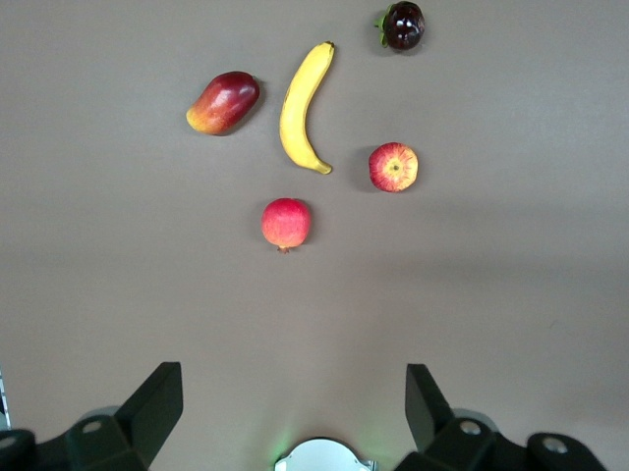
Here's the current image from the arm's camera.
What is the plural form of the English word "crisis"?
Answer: Crises
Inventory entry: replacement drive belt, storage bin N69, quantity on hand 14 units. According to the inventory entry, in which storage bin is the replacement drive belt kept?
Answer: Bin N69
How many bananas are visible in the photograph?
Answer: There is one banana visible.
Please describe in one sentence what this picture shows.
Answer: A yellow banana, a red apple, a small pomegranate, a mango-like fruit and a dark, glossy eggplant-like item lie on a plain grey surface, with black gripper fingers visible at the bottom.
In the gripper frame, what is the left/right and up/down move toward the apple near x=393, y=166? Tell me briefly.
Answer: It needs 119 mm right and 134 mm up.
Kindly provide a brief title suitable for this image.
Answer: Assorted Produce Before a Robotic Gripper
